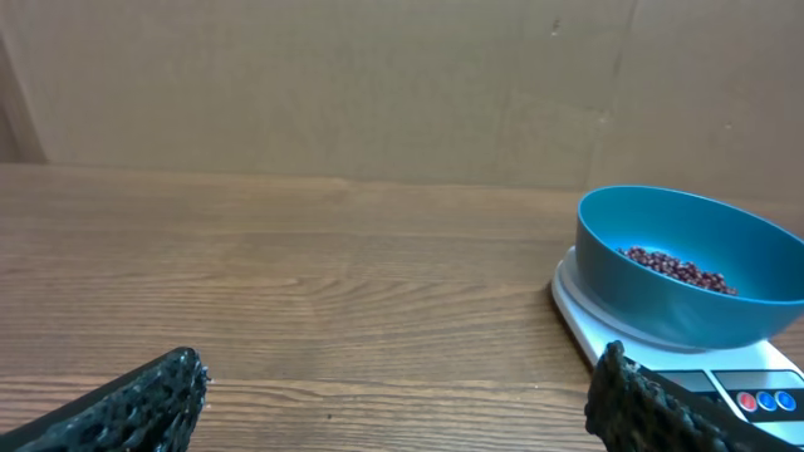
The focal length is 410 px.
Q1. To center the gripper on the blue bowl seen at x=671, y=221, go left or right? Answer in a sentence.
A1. For the blue bowl, it's right.

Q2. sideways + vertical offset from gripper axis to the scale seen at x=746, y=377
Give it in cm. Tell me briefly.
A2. About 25.1 centimeters to the right and 15.6 centimeters down.

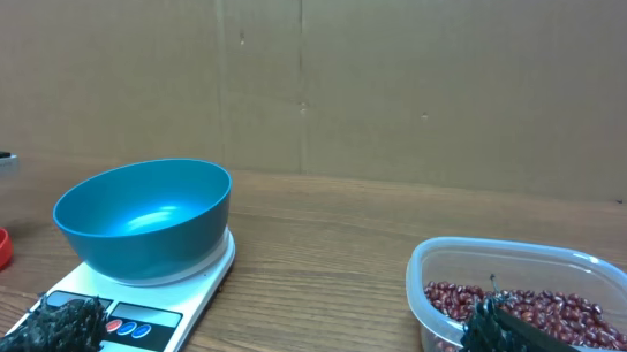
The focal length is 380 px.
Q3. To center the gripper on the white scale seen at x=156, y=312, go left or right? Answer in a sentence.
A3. For the white scale, it's left.

